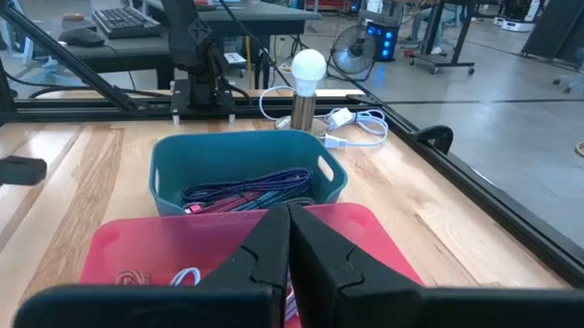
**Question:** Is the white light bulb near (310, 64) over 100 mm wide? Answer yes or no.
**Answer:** no

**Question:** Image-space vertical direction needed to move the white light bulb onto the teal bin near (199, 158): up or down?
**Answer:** down

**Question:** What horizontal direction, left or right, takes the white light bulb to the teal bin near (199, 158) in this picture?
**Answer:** left

